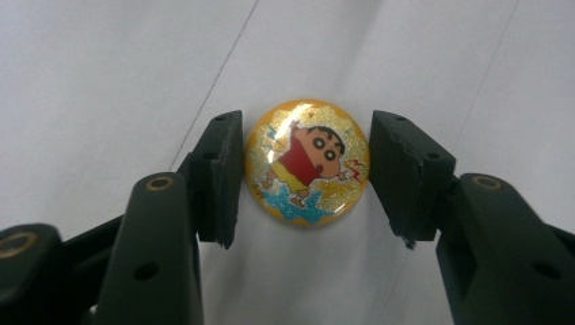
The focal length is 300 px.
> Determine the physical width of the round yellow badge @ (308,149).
3.9cm.
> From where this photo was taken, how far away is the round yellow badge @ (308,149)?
9.3cm.
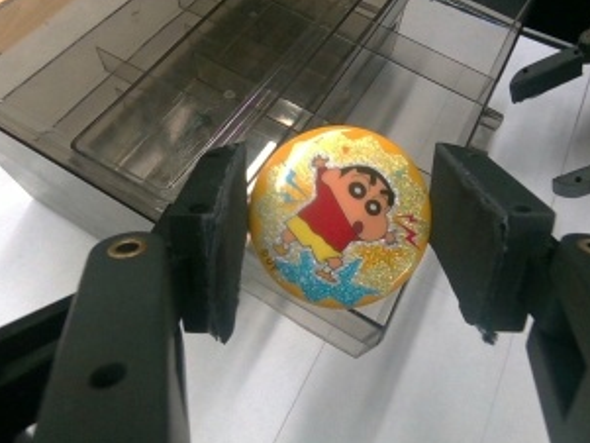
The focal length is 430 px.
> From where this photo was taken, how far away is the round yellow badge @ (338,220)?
9.3cm.
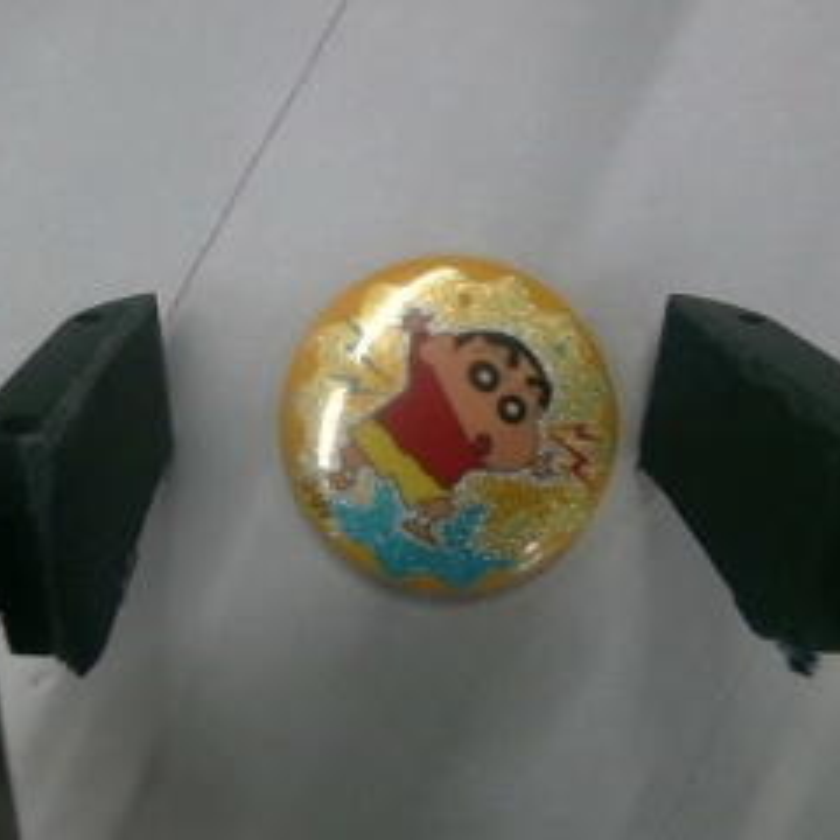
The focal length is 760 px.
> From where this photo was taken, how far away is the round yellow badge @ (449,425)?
9.8cm.
